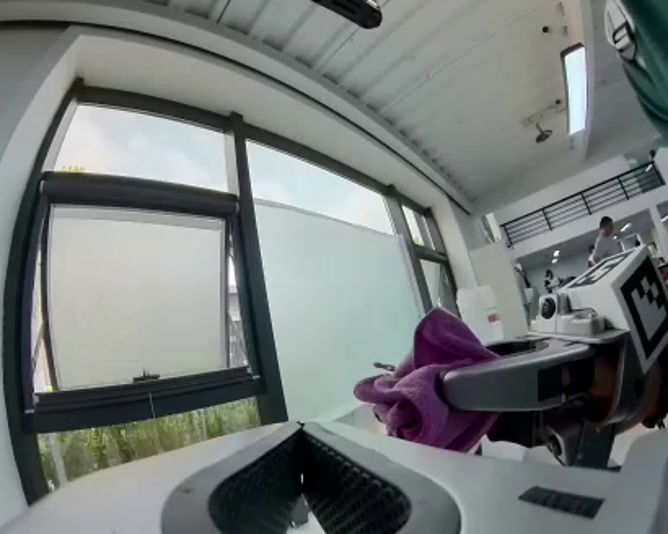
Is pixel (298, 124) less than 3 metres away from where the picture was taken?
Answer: yes
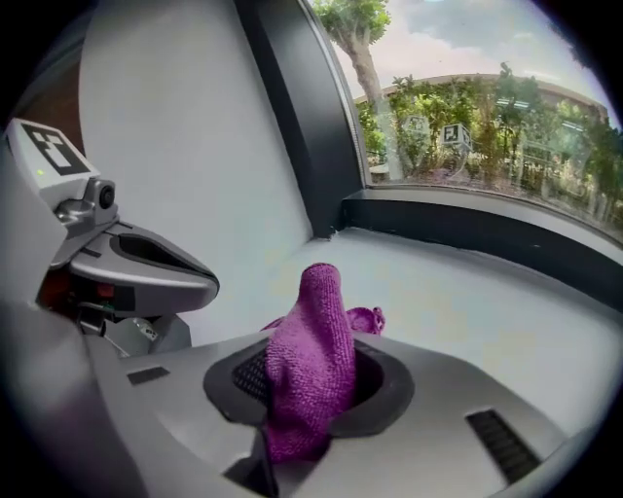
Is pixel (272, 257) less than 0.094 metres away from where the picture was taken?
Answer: no
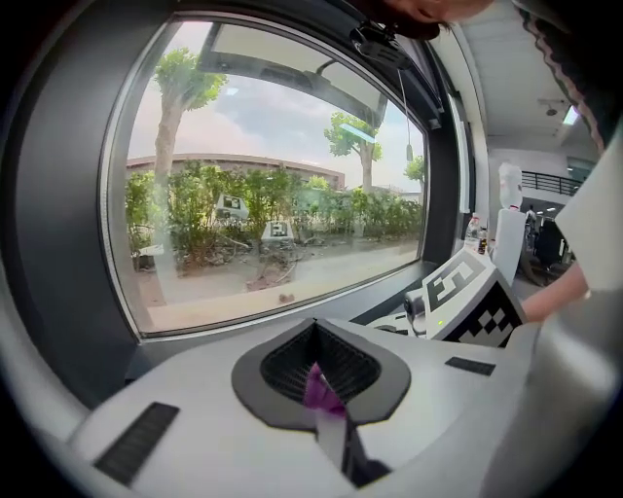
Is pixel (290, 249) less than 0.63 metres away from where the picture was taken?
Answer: yes
